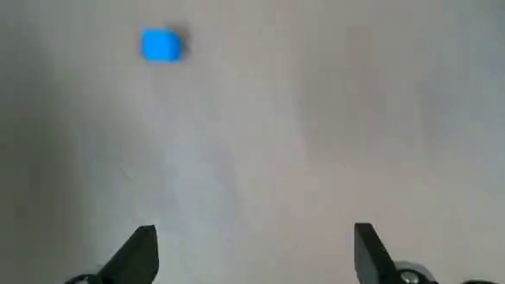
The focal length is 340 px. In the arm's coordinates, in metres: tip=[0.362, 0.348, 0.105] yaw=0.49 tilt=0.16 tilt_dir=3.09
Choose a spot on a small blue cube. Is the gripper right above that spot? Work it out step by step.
Small blue cube: at (161, 45)
Going straight down, the gripper lands at: (285, 175)
Error right in the picture ≈ -0.084 m
Error up in the picture ≈ 0.098 m
Picture right, in the arm's axes = (cos(yaw), sin(yaw)) = (cos(0.49), sin(0.49)) = (0.882, 0.471)
Picture up, in the arm's axes = (-sin(yaw), cos(yaw)) = (-0.471, 0.882)
Move = error right × picture right + error up × picture up = -0.084 × (0.882, 0.471) + 0.098 × (-0.471, 0.882) = (-0.120, 0.047) m
Target = tip + move = (0.362, 0.348) + (-0.120, 0.047) = (0.242, 0.395) m
Distance to move = √((-0.120)² + 0.047²) = 0.129 m
Lined up (within 0.02 m)? 0.129 ≥ 0.02, so no
